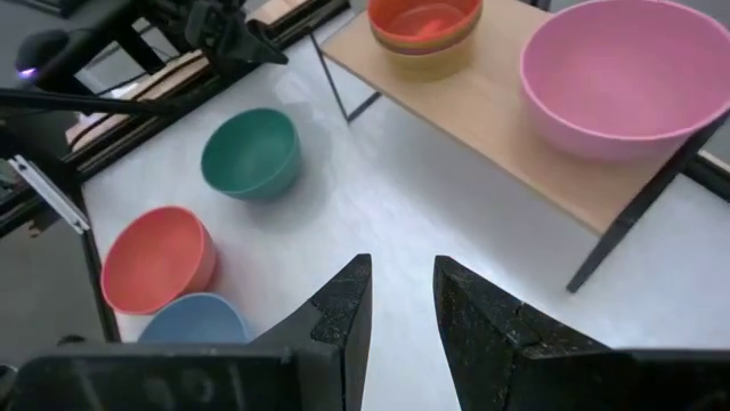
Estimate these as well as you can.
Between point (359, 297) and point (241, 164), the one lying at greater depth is point (241, 164).
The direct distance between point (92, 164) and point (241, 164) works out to 33.2 centimetres.
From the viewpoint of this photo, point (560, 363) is 4.6 centimetres away.
